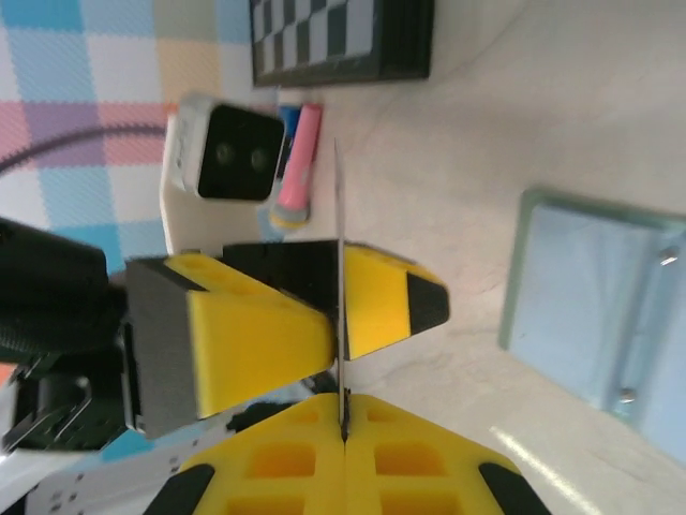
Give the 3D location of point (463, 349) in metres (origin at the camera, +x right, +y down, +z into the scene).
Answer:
(0.095, 0.068, 0.319)

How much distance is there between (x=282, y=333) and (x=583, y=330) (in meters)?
0.173

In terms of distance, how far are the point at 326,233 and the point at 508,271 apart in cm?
29.6

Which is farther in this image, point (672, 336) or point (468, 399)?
point (468, 399)

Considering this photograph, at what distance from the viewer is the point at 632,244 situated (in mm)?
185

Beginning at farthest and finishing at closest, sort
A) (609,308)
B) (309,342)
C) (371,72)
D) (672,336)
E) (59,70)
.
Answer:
(59,70) > (371,72) > (609,308) > (672,336) > (309,342)

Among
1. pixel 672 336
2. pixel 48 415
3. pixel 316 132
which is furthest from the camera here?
pixel 316 132

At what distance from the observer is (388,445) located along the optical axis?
69 mm

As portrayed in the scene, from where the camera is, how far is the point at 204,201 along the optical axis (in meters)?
0.193

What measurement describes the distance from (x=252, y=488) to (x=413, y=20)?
31.4 centimetres

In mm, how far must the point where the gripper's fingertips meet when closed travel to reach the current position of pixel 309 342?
27

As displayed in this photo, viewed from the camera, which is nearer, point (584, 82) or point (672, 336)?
point (672, 336)

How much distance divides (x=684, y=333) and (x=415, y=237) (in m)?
0.207

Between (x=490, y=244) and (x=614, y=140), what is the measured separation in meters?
0.099

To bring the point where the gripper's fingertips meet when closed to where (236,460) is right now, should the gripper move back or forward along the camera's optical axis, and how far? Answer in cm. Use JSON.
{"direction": "back", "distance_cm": 2.9}

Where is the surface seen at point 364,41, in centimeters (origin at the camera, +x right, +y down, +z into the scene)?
(2.0, -16.1, 30.9)

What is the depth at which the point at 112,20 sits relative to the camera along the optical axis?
1.847 ft

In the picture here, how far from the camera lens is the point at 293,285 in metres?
0.212

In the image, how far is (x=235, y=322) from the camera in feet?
0.368

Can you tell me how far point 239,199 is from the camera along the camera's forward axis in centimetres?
19.3

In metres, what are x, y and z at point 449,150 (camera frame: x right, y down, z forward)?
(0.080, -0.078, 0.302)

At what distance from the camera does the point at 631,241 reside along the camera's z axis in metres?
0.186

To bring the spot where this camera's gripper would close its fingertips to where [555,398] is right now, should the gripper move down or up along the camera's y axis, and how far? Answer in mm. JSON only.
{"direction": "down", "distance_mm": 48}

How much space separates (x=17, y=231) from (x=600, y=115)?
0.916 feet

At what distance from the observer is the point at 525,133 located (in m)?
0.241

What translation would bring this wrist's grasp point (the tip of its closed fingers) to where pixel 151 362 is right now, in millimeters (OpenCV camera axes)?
(-58, -4, 35)

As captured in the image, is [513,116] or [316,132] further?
[316,132]
